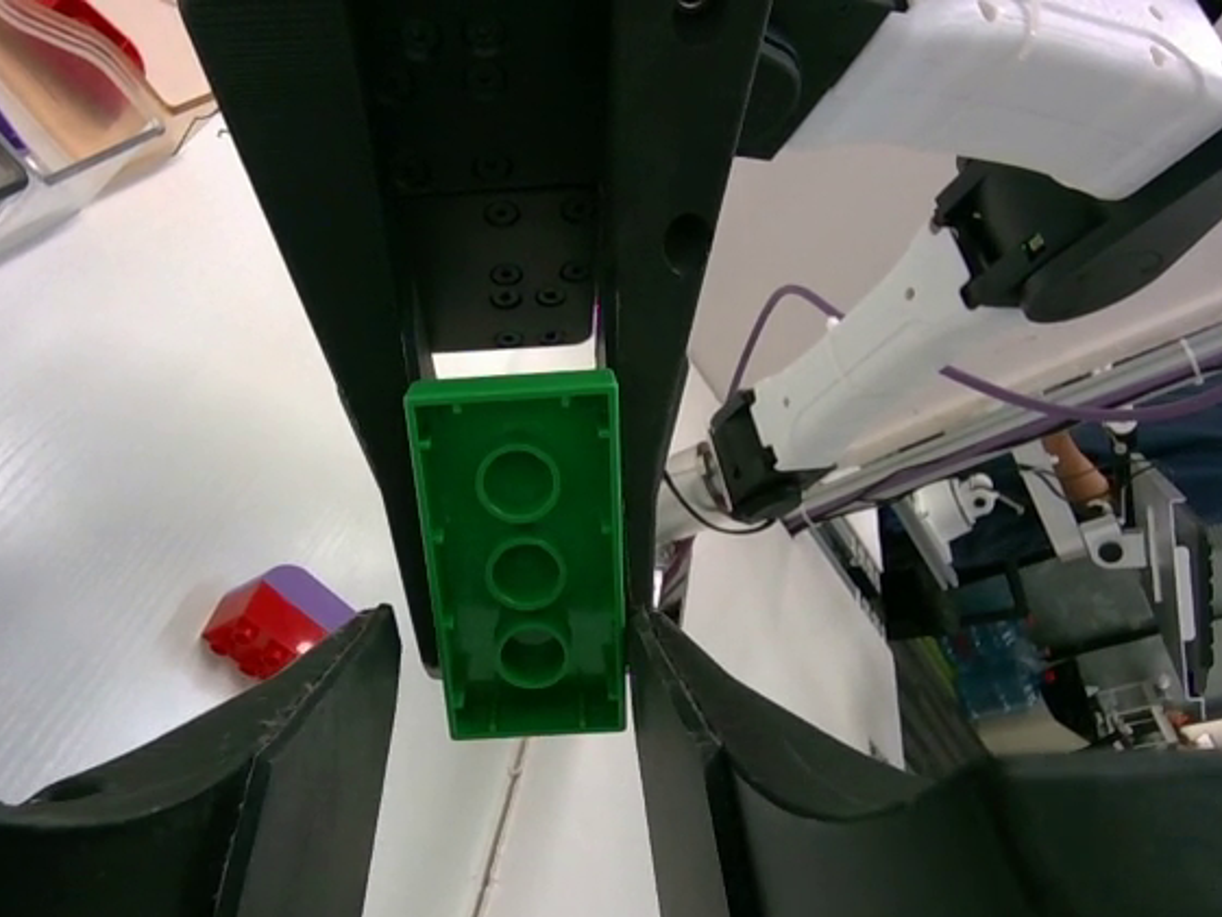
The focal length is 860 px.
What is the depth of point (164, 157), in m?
0.441
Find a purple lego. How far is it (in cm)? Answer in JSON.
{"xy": [286, 578], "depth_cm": 36.8}
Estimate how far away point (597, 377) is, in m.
0.132
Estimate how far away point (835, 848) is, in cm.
4.8
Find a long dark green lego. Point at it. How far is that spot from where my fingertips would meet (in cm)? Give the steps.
Where the fingertips would meet: pixel (509, 630), depth ≈ 14.9 cm
Long dark green lego: pixel (519, 484), depth ≈ 13.7 cm
Ahead = object depth - fingertip depth = 13.7 - 14.9 = -1.2 cm
Right of the fingertips ≈ 0.2 cm
Down from the fingertips ≈ -2.5 cm
Straight-line distance = √(ahead² + right² + down²) = √((-1.2)² + 0.2² + (-2.5)²) = 2.8 cm
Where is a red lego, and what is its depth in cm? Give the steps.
Location: (258, 630)
Edges: (235, 664), (286, 601)
Size in pixels = √((286 - 235)² + (664 - 601)²) = 81 px
Real size ≈ 3.6 cm
Depth = focal length · real size / size in pixels = 860 · 3.6 / 81 = 38.2 cm
